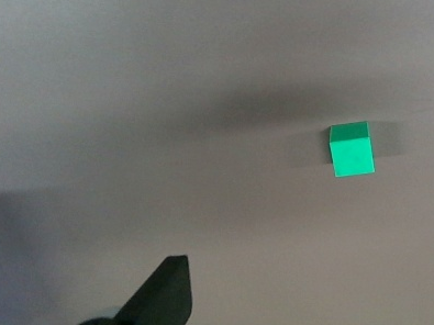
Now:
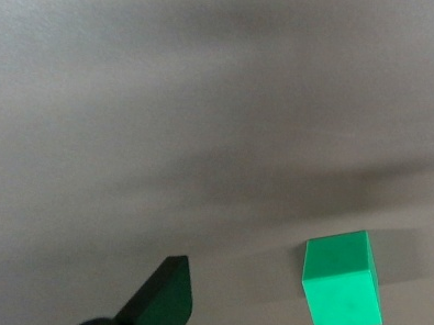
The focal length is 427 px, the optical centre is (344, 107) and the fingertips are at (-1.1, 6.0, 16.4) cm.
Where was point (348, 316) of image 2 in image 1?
[355, 166]
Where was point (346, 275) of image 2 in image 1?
[355, 139]
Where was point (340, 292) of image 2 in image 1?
[350, 150]
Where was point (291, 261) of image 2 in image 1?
[318, 139]
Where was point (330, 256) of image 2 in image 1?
[345, 132]
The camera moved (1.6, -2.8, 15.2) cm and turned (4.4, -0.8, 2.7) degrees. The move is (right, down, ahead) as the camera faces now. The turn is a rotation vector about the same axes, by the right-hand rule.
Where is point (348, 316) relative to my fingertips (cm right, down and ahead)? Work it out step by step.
Match in image 1: (355, 166)
Lens distortion: small
With the camera's turn undone = (355, 166) rotated by (-4.4, 0.8, -2.7) degrees = (365, 199)
Shift in y = 199 - 316 = -117 px
Pixels from centre = 199 - 107 = 92 px
Depth = (focal length * move down - pixels from centre * move ahead) / shift = (427 * (-2.8) - 92 * 15.2) / (-117) = (-1195.6 - 1398.4) / (-117) = -2594 / (-117) = 22.2 cm
Right of the camera = (x - centre x) * depth / focal length = (348 - 344) * 22.2 / 427 = 0.2 cm
Down from the camera = (y - centre y) * depth / focal length = (316 - 107) * 22.2 / 427 = 10.9 cm
From the fingertips = (right, down, depth) - fingertips = (0.2, 10.9, 22.2) - (-1.1, 6.0, 16.4) = (1.3, 4.9, 5.8) cm
Would closing now pinch that exact spot? no
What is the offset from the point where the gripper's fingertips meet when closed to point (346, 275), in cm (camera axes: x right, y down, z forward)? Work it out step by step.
Match in image 1: (355, 139)
Lens distortion: small
With the camera's turn undone = (355, 139) rotated by (-4.4, 0.8, -2.7) degrees = (363, 172)
Shift in y = 172 - 275 = -103 px
Pixels from centre = 172 - 107 = 65 px
Depth = (focal length * move down - pixels from centre * move ahead) / shift = (427 * (-2.8) - 65 * 15.2) / (-103) = (-1195.6 - 988) / (-103) = -2183.6 / (-103) = 21.2 cm
Right of the camera = (x - centre x) * depth / focal length = (346 - 344) * 21.2 / 427 = 0.1 cm
Down from the camera = (y - centre y) * depth / focal length = (275 - 107) * 21.2 / 427 = 8.3 cm
From the fingertips = (right, down, depth) - fingertips = (0.1, 8.3, 21.2) - (-1.1, 6.0, 16.4) = (1.2, 2.3, 4.8) cm
Would closing now pinch that exact spot? no
